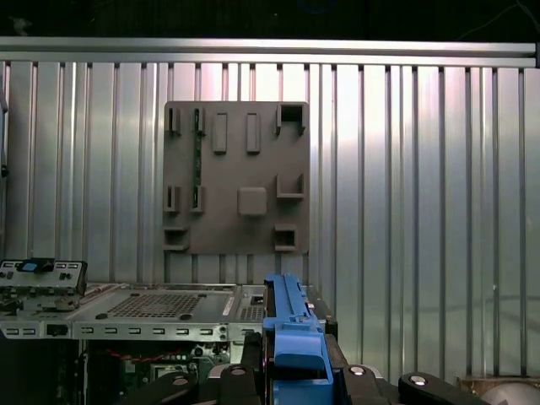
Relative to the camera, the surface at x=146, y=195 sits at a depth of 18.9 in.
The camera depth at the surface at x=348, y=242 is 18.9 in.
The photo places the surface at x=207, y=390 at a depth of 4.0 in.
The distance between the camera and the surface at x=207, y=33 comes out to 51.3 in.
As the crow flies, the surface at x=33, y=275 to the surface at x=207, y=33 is 48.0 in.
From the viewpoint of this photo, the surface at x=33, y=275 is 13.5 in away.
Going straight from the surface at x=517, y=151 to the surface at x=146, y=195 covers 21.6 in.
